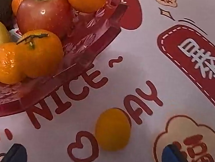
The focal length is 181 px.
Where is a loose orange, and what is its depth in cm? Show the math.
Position in the image: (113, 129)
Edge pixels: (113, 108), (113, 151)
Size in the image = 151 - 108 = 43 px
Actual size: about 3.6 cm
Depth = focal length * actual size / size in the image = 181 * 3.6 / 43 = 15.2 cm
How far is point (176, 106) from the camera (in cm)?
18.0
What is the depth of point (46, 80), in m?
0.117
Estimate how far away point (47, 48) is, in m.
0.127
